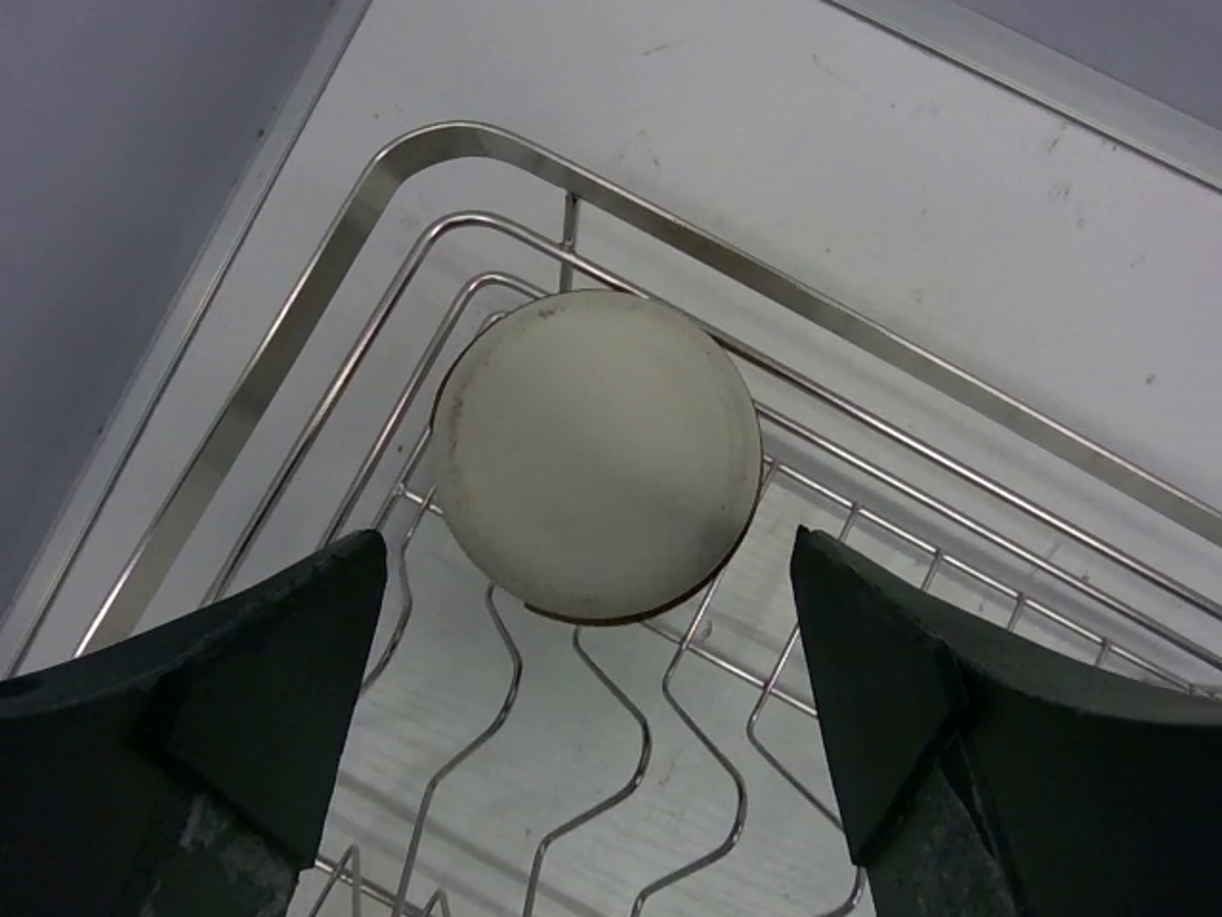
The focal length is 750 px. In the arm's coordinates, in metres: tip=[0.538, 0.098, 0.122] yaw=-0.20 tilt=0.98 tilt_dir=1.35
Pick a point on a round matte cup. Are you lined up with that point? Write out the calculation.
Round matte cup: pixel (598, 453)
Spot straight below the gripper: (581, 587)
Error right in the image ~ 0.003 m
Error up in the image ~ 0.025 m
Image right, in the arm's axes = (cos(yaw), sin(yaw)) = (cos(-0.20), sin(-0.20)) = (0.980, -0.199)
Image up, in the arm's axes = (-sin(yaw), cos(yaw)) = (0.199, 0.980)
Move = error right * image right + error up * image up = 0.003 * (0.980, -0.199) + 0.025 * (0.199, 0.980) = (0.008, 0.024) m
New position = tip + move = (0.538, 0.098) + (0.008, 0.024) = (0.546, 0.122) m
Length of the move = sqrt(0.008**2 + 0.024**2) = 0.025 m
Lined up (within 0.02 m)? 0.025 >= 0.02, so no
